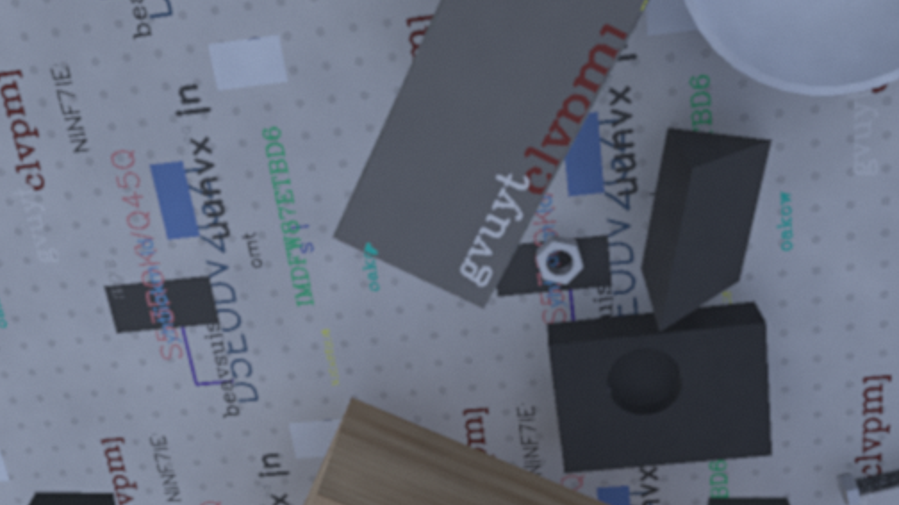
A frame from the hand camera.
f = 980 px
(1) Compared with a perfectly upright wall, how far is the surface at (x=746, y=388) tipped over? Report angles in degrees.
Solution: 90
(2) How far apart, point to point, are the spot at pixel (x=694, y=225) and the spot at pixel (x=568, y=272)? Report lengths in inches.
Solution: 3
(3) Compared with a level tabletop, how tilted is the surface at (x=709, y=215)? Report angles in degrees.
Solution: 57
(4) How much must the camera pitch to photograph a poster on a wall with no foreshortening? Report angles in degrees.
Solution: 70
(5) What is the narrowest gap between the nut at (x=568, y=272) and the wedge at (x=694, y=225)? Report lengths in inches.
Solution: 1
